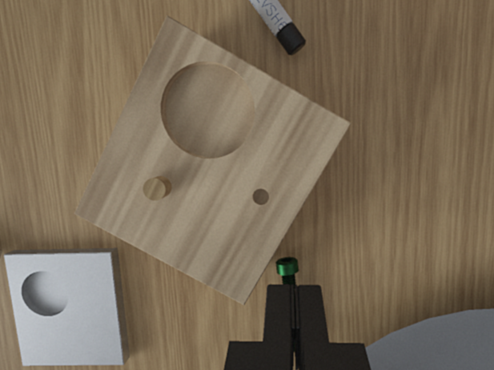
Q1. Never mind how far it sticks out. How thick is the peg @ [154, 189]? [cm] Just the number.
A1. 0.9

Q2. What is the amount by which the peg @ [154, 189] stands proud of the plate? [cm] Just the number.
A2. 0.9

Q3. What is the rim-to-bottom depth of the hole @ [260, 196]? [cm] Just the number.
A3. 0.4

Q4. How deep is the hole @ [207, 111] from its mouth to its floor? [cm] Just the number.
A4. 0.7

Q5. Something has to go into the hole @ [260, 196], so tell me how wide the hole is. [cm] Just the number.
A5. 0.7

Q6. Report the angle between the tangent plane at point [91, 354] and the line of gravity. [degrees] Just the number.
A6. 90

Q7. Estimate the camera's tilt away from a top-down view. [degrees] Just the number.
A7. 10

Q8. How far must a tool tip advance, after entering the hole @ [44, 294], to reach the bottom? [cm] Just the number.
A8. 0.5

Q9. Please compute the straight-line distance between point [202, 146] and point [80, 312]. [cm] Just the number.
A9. 12.8

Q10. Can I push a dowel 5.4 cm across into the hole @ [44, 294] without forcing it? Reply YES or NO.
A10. NO

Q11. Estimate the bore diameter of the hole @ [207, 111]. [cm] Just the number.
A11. 3.9

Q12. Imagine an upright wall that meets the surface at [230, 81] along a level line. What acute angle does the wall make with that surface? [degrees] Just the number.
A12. 90

